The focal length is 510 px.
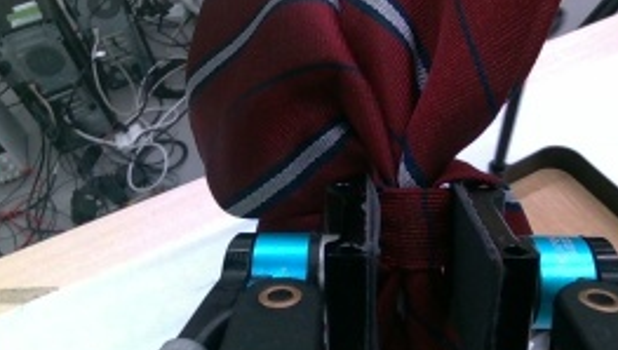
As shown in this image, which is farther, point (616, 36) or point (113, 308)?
point (616, 36)

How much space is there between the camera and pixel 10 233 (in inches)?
51.40

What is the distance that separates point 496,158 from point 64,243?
32.9cm

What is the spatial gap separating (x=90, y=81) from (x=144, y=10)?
0.554m

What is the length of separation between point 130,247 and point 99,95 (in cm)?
114.2

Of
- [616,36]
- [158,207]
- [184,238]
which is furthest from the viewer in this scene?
[616,36]

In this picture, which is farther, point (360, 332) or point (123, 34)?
point (123, 34)

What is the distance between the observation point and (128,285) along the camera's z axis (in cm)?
35.3

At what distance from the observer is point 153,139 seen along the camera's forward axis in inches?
56.19

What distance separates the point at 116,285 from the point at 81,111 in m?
1.174

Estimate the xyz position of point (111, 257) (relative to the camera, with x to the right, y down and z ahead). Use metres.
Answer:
(-0.143, 0.061, 0.389)

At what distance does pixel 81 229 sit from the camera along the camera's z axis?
42.2 cm

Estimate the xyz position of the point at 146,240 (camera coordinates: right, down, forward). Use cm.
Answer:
(-11.9, 4.9, 39.3)

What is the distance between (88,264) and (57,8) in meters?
1.148

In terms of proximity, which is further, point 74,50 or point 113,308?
point 74,50

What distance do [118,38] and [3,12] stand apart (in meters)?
0.295

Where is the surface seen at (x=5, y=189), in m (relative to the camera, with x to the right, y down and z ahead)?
(-0.785, 0.039, 1.415)

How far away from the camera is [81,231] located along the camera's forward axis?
42.0 cm

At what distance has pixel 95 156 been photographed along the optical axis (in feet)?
4.636

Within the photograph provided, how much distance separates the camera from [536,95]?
41.8 cm

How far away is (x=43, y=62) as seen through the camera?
1.293 metres

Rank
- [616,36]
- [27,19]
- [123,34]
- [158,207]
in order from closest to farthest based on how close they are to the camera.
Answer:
1. [158,207]
2. [616,36]
3. [27,19]
4. [123,34]

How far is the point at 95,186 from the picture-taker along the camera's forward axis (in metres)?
1.337
